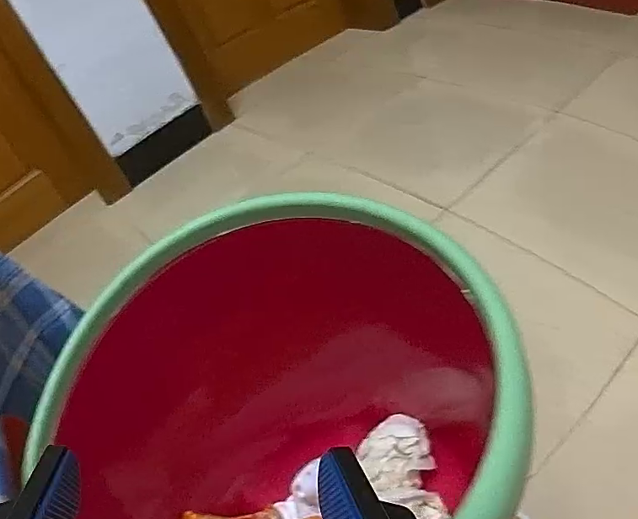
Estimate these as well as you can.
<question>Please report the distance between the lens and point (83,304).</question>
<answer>Point (83,304) sits about 1268 mm away.</answer>
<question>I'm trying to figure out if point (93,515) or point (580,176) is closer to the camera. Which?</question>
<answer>Point (93,515), it seems.</answer>
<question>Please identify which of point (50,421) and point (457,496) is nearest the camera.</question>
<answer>That's point (50,421).</answer>
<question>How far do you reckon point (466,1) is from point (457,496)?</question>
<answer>Just about 2264 mm.</answer>
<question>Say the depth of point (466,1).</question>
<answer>It's roughly 2086 mm from the lens.</answer>
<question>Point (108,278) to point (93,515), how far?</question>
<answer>Around 1163 mm.</answer>
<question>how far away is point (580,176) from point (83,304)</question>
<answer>About 1266 mm apart.</answer>
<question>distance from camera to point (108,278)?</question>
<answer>Close to 1311 mm.</answer>
